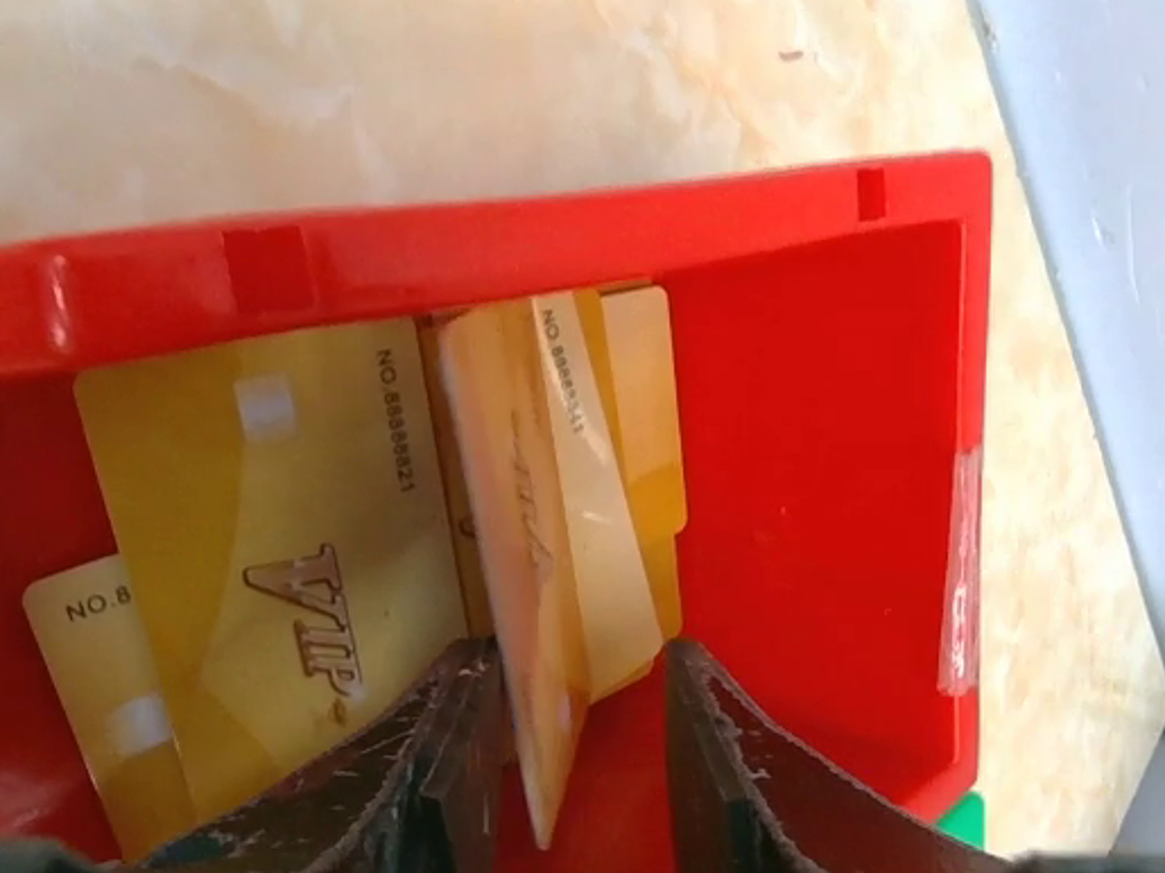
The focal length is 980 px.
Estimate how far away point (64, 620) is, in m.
0.144
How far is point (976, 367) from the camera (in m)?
0.165
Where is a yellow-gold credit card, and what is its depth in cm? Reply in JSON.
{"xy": [259, 435], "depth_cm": 15.3}
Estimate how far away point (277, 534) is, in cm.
15.9
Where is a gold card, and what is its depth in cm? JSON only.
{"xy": [78, 604], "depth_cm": 14.5}
